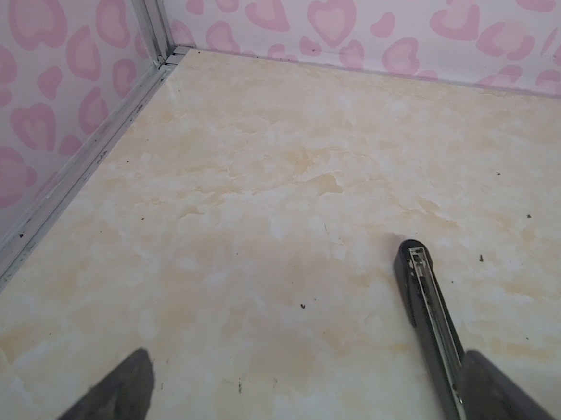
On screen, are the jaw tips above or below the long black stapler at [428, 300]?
below
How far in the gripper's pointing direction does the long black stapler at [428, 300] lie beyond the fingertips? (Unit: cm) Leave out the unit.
13.0
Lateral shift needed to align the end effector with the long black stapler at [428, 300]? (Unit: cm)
10.4 right
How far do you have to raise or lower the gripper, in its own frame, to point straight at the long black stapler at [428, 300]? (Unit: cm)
10.7 down
